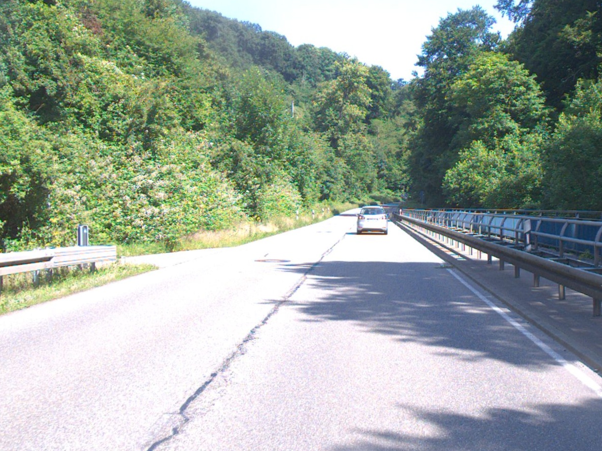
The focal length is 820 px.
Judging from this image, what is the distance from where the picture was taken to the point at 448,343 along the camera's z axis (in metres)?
7.94

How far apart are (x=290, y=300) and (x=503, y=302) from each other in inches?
120

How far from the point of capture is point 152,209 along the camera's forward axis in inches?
1138

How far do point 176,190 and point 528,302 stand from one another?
22.3m

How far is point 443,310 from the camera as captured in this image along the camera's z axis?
1064 centimetres

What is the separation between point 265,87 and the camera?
4557cm

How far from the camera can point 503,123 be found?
7413cm

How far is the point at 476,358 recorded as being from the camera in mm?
7136

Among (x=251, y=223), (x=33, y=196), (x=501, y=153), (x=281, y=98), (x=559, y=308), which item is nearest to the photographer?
(x=559, y=308)

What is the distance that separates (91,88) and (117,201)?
19.4 ft

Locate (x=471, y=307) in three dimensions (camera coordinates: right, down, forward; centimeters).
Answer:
(230, 106, 1095)

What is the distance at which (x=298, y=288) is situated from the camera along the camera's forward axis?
1368 centimetres

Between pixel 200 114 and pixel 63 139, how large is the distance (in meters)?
18.3

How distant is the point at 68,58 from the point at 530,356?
24.4 meters

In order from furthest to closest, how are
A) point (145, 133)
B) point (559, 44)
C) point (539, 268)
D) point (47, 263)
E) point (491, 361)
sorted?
point (559, 44) > point (145, 133) > point (47, 263) > point (539, 268) > point (491, 361)

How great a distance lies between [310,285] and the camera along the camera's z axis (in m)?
14.2

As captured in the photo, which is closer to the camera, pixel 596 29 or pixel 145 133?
pixel 145 133

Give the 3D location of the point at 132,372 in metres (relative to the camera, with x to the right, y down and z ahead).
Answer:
(-1.33, 1.11, 6.65)

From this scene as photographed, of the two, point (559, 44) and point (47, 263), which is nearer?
point (47, 263)

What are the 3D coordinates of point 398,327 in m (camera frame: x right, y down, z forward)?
(1.10, 1.09, 9.17)

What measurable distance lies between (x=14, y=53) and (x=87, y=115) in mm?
5294

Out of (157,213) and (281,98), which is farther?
(281,98)

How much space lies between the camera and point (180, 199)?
31.4 metres
